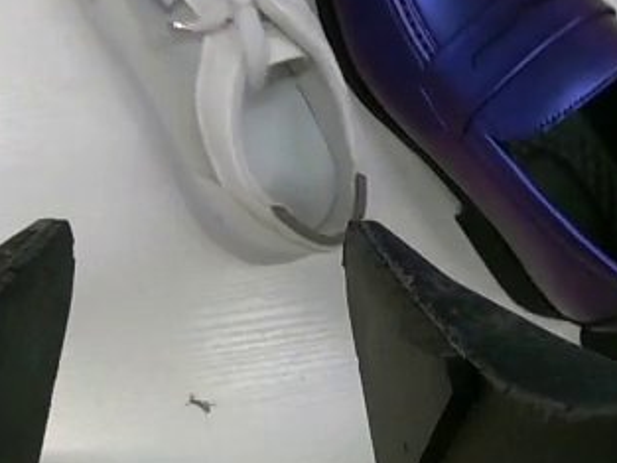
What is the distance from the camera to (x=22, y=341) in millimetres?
114

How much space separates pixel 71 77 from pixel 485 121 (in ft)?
0.611

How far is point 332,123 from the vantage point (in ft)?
1.066

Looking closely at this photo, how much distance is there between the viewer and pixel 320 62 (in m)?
0.305

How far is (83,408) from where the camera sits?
0.357 m

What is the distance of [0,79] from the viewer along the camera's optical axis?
333 millimetres

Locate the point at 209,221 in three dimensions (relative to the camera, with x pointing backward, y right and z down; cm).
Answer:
(-36.8, -4.8, -0.5)

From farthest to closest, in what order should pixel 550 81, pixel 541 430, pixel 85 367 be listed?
pixel 85 367, pixel 550 81, pixel 541 430

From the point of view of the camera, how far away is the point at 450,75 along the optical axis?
0.341 metres

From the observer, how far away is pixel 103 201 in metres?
0.353

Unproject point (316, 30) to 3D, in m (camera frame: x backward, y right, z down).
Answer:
(-0.300, 0.003, -0.079)

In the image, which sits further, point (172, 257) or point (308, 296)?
point (308, 296)

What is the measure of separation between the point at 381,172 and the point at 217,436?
0.500 feet

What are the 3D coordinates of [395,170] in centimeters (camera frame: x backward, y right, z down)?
(-39.8, 4.3, -3.2)

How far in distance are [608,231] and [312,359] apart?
0.514ft

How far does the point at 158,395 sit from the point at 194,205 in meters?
0.091

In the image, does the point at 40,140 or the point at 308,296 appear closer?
the point at 40,140

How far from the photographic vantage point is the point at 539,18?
0.328 m

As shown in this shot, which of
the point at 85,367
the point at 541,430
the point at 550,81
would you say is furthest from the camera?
the point at 85,367

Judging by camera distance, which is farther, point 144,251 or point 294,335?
point 294,335

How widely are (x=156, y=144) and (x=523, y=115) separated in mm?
164

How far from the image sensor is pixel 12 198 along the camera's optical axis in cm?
33.9
